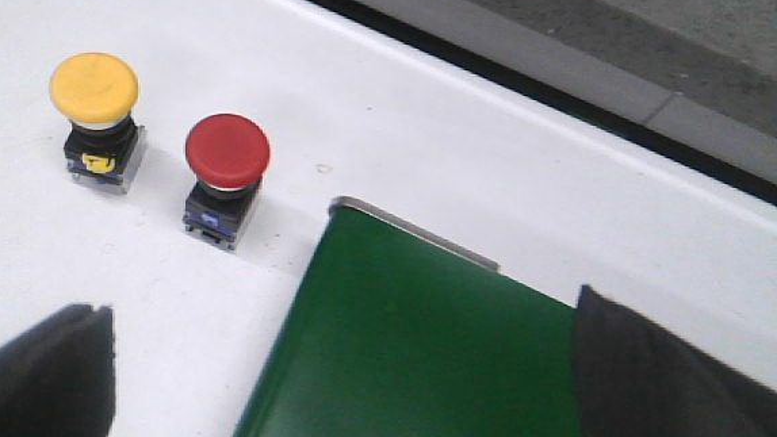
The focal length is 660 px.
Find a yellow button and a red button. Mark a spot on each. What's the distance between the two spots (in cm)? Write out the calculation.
Yellow button: at (92, 87), depth ≈ 29.6 cm
Red button: at (228, 152), depth ≈ 29.4 cm
Offset across the image ≈ 6.7 cm
Depth offset = 29.6 - 29.4 = 0.2 cm
Distance = √(offset across the image² + depth offset²) = √(6.7² + 0.2²) = 6.7 cm
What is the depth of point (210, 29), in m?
0.417
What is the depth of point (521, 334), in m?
0.290
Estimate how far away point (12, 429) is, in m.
0.072
